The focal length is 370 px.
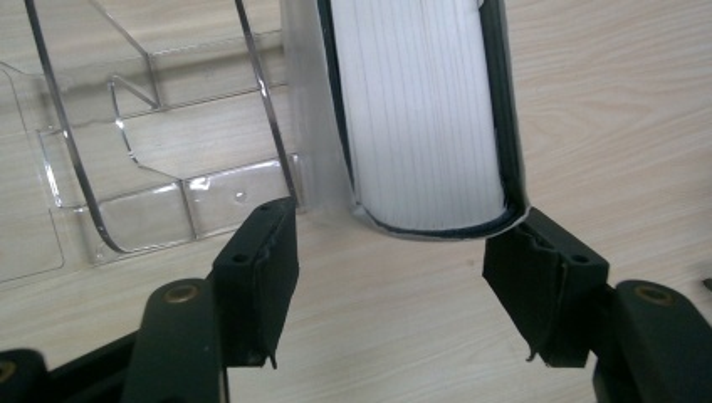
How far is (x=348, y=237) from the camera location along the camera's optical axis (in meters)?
0.289

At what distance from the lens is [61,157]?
0.255 m

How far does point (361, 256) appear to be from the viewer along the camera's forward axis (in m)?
0.291

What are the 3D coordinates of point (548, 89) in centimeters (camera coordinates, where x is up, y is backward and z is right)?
(9.9, -31.8, 16.8)

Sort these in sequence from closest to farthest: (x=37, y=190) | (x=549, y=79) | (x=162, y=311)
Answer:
(x=162, y=311) < (x=37, y=190) < (x=549, y=79)

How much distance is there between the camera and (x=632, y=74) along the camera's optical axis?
33.1cm

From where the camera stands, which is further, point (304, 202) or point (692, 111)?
point (692, 111)

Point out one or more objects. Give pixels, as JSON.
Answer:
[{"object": "book", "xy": [420, 118]}]

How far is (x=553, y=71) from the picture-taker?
1.048ft

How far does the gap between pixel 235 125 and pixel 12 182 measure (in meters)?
0.154

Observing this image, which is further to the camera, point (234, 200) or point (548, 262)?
point (234, 200)

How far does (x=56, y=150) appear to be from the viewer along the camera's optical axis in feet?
0.835

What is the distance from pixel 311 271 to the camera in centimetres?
28.5

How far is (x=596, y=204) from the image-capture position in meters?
0.324

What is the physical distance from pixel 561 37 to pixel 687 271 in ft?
0.810

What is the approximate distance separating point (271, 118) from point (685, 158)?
0.380 metres

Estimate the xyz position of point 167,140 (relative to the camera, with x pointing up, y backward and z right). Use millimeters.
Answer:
(46, -268, -140)

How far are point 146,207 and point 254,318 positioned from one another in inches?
9.27
